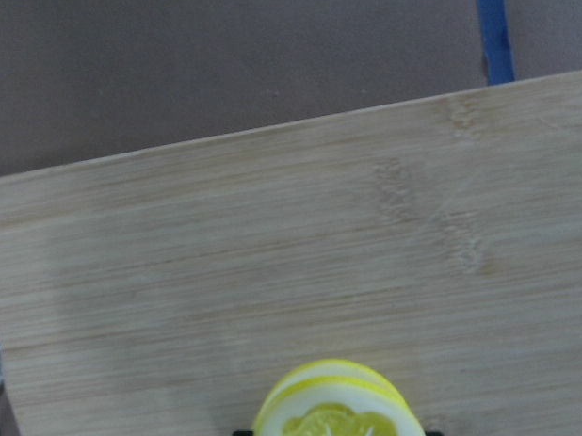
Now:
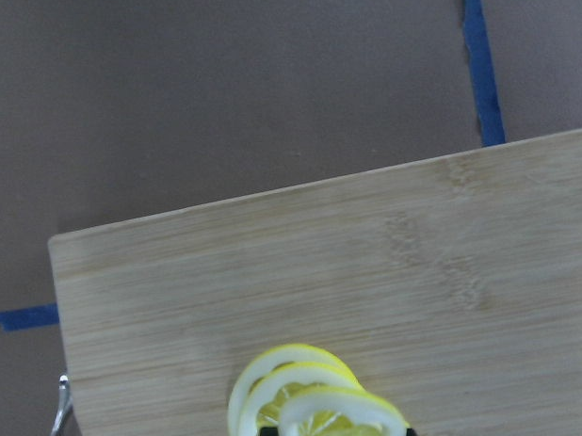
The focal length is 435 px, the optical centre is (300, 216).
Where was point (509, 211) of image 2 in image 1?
[519, 160]
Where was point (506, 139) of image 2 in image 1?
[516, 79]
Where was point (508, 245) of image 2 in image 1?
[516, 199]
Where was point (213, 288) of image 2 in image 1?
[170, 244]
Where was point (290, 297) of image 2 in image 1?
[261, 256]
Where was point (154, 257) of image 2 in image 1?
[102, 207]
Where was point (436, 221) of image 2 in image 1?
[434, 170]
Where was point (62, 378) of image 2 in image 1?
out of view
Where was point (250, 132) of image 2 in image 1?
[221, 66]
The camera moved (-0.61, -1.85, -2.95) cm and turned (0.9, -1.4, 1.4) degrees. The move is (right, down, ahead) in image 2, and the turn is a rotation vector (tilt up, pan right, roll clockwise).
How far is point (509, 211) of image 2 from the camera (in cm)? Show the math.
Same point in image 1: (519, 160)
Lens distortion: small
Corrected for the turn = (519, 160) rotated by (-0.9, 1.4, -1.4) degrees = (531, 161)
Disparity in y = 161 - 211 = -50 px
Pixels from centre = 161 - 216 = -55 px
Depth = (focal length · move down - pixels from centre · move ahead) / disparity = (435 · (-1.85) - (-55) · (-2.95)) / (-50) = (-804.75 - 162.25) / (-50) = -967 / (-50) = 19.3 cm
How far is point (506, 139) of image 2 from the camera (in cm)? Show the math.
Same point in image 1: (516, 79)
Lens distortion: small
Corrected for the turn = (516, 79) rotated by (-0.9, 1.4, -1.4) degrees = (525, 79)
Disparity in y = 79 - 139 = -60 px
Pixels from centre = 79 - 216 = -137 px
Depth = (focal length · move down - pixels from centre · move ahead) / disparity = (435 · (-1.85) - (-137) · (-2.95)) / (-60) = (-804.75 - 404.15) / (-60) = -1208.9 / (-60) = 20.1 cm
